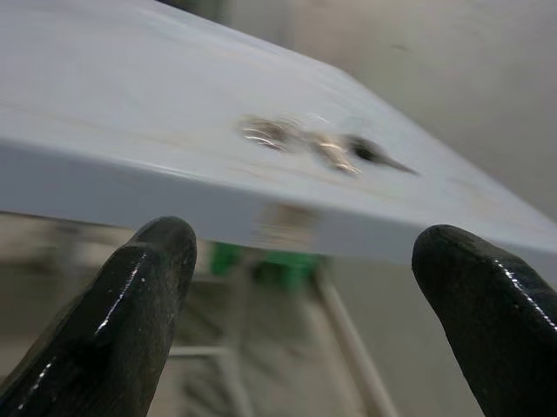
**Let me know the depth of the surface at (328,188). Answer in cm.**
about 26.9 cm

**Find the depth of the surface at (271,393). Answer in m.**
about 1.002 m

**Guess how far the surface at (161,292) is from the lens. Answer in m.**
about 0.076 m

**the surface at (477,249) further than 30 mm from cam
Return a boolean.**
true

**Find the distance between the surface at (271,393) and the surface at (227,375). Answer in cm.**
about 13.4 cm

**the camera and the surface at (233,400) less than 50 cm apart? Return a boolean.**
false

